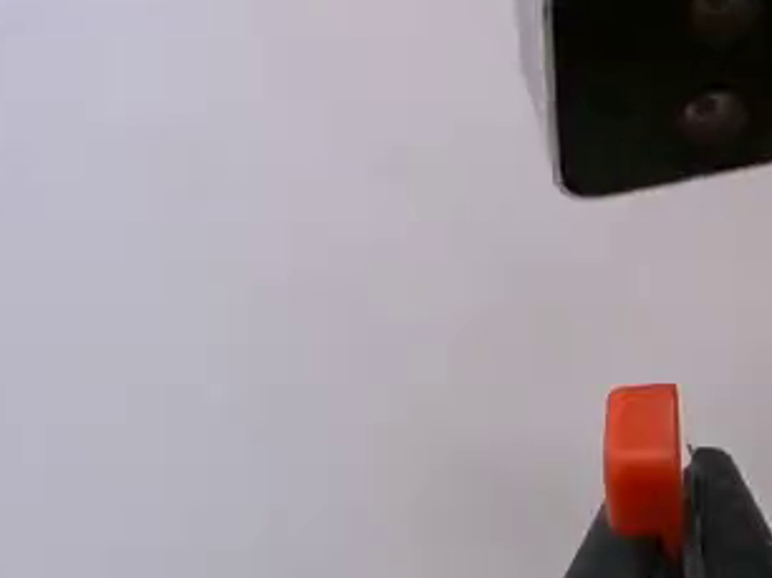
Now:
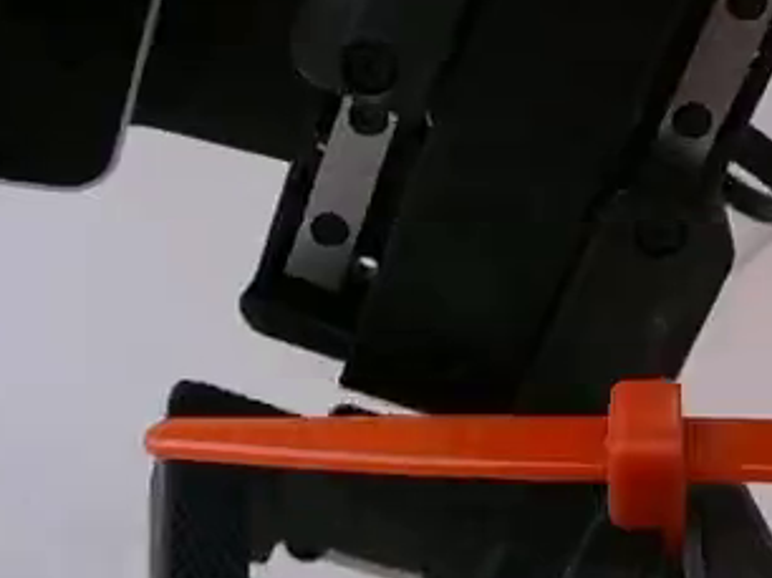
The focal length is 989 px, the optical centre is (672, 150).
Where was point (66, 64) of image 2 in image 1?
moved
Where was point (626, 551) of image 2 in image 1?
on the gripper
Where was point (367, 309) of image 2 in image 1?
moved
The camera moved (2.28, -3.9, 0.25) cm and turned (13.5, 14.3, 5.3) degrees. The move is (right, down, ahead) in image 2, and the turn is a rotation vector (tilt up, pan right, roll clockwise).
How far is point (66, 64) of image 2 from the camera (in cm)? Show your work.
Same point in image 1: it moved, so can't triangulate
Estimated depth ~ 13.5 cm
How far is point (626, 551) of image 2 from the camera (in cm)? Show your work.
Same point in image 1: it moves with the camera, so can't triangulate
Estimated depth ~ 7.3 cm
